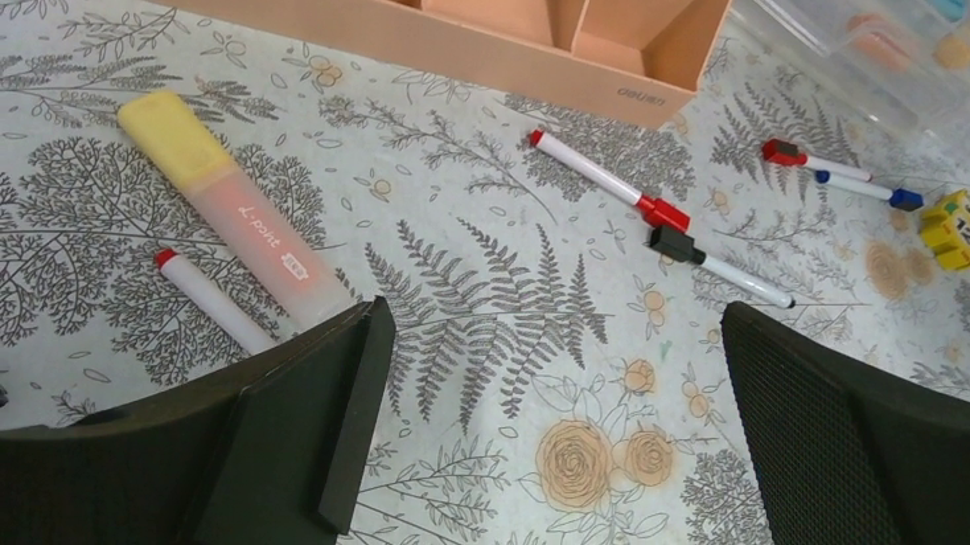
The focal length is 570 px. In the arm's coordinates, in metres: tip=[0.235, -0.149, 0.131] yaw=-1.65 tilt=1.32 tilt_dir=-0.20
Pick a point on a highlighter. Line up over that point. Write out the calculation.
Highlighter: pixel (161, 125)
Going straight down, the gripper lands at: (436, 381)
Error right in the image ≈ -0.123 m
Error up in the image ≈ 0.088 m
Image right, in the arm's axes = (cos(yaw), sin(yaw)) = (cos(-1.65), sin(-1.65)) = (-0.079, -0.997)
Image up, in the arm's axes = (-sin(yaw), cos(yaw)) = (0.997, -0.079)
Move = error right × image right + error up × image up = -0.123 × (-0.079, -0.997) + 0.088 × (0.997, -0.079) = (0.097, 0.116) m
Goal = tip + move = (0.235, -0.149) + (0.097, 0.116) = (0.332, -0.033) m
Length of the move = √(0.097² + 0.116²) = 0.151 m
Lined up before moving (within 0.02 m)? 0.151 ≥ 0.02, so no
